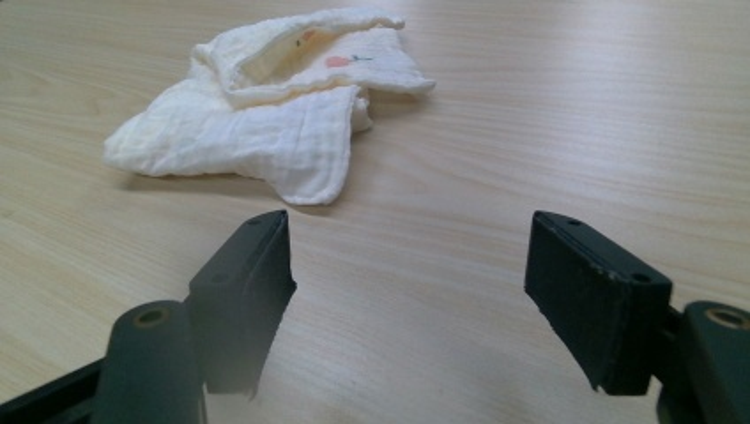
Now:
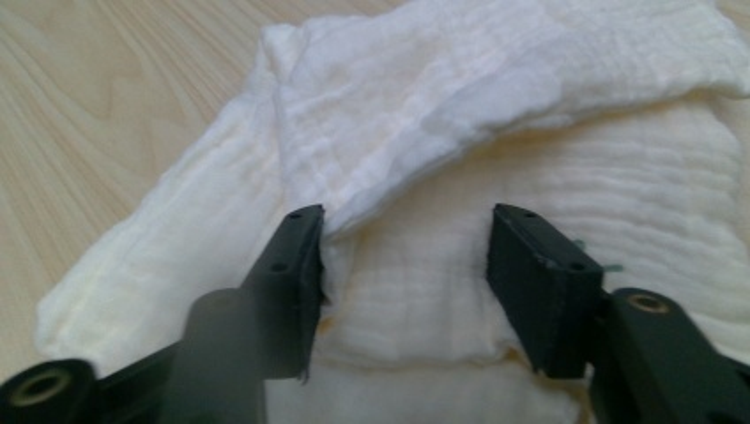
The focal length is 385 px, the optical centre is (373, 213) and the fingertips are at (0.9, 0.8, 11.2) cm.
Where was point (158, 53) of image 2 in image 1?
[123, 86]
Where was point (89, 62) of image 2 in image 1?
[74, 99]
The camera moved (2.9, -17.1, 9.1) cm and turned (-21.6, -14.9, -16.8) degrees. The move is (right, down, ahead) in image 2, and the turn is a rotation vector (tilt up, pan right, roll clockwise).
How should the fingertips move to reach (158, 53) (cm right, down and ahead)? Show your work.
Match in image 1: (123, 86)
Lens distortion: small
With the camera's turn undone = (123, 86) rotated by (21.6, 14.9, 16.8) degrees = (277, -144)
Parallax in y = -144 − 53 = -197 px
Pixels from centre = -144 − 213 = -357 px
Depth = (focal length × move down − pixels from centre × move ahead) / parallax = (385 × (-17.1) − (-357) × 9.1) / (-197) = (-6583.5 − (-3248.7)) / (-197) = -3334.8 / (-197) = 16.9 cm
Right of the camera = (x − centre x) × depth / focal length = (158 − 373) × 16.9 / 385 = -9.4 cm
Down from the camera = (y − centre y) × depth / focal length = (53 − 213) × 16.9 / 385 = -7.0 cm
Offset = (right, down, depth) − fingertips = (-9.4, -7.0, 16.9) − (0.9, 0.8, 11.2) = (-10.3, -7.8, 5.7) cm
Would closing now pinch that exact spot? no
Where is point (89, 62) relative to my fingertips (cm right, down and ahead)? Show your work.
Match in image 1: (74, 99)
Lens distortion: small
With the camera's turn undone = (74, 99) rotated by (21.6, 14.9, 16.8) degrees = (229, -134)
Parallax in y = -134 − 62 = -196 px
Pixels from centre = -134 − 213 = -347 px
Depth = (focal length × move down − pixels from centre × move ahead) / parallax = (385 × (-17.1) − (-347) × 9.1) / (-196) = (-6583.5 − (-3157.7)) / (-196) = -3425.8 / (-196) = 17.5 cm
Right of the camera ≈ -13.1 cm
Down from the camera ≈ -6.9 cm
Offset = (right, down, depth) − fingertips = (-13.1, -6.9, 17.5) − (0.9, 0.8, 11.2) = (-14.0, -7.7, 6.3) cm
Would closing now pinch that exact spot? no
